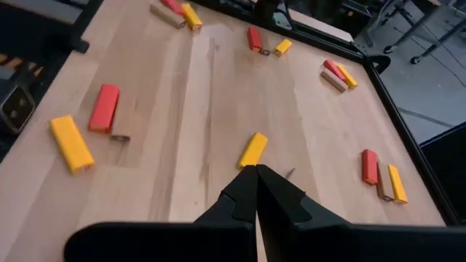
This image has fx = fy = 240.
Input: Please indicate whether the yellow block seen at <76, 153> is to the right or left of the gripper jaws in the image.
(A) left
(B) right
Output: (A)
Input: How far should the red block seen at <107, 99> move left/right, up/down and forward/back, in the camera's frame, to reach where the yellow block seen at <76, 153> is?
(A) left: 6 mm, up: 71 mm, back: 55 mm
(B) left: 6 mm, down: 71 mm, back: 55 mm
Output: (B)
